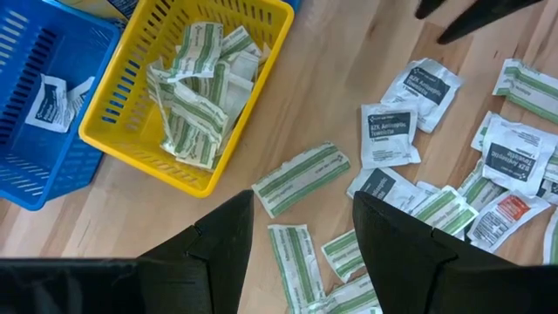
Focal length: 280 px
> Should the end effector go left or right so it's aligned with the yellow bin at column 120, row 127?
left
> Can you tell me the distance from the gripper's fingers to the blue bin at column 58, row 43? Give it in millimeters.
305
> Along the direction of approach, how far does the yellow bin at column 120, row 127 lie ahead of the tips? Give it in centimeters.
13.5
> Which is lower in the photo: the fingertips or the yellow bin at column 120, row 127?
the fingertips
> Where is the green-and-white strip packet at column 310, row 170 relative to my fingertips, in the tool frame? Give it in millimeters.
15 right, 38 down, 131 forward
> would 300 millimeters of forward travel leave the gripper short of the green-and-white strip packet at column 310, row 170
no
